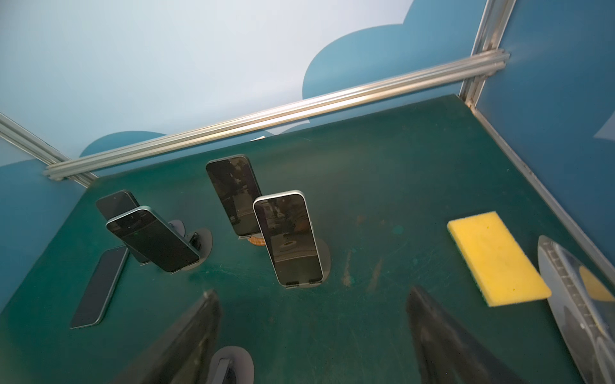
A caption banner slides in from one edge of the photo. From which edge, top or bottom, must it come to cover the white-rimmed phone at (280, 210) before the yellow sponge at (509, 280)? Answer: Top.
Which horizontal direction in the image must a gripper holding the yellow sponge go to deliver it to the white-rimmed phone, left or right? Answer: Left.
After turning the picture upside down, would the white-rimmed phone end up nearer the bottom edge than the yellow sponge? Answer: Yes.
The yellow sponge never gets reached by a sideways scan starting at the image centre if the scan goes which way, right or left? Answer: Left.
